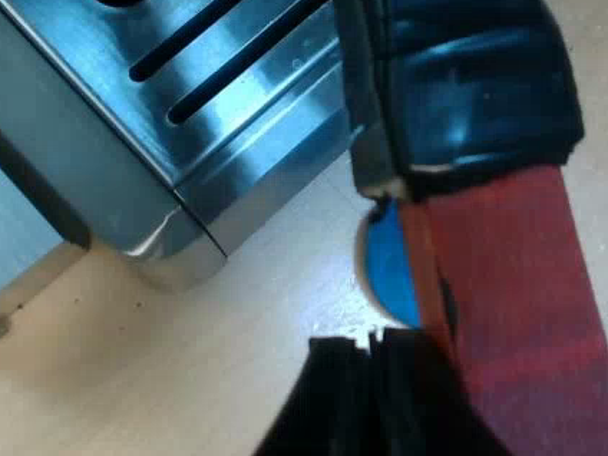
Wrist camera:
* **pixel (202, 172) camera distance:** 24.0 cm
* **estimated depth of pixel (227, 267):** 29.5 cm
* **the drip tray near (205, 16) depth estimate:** 24.3 cm
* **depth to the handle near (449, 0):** 10.4 cm
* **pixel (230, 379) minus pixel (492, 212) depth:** 18.6 cm
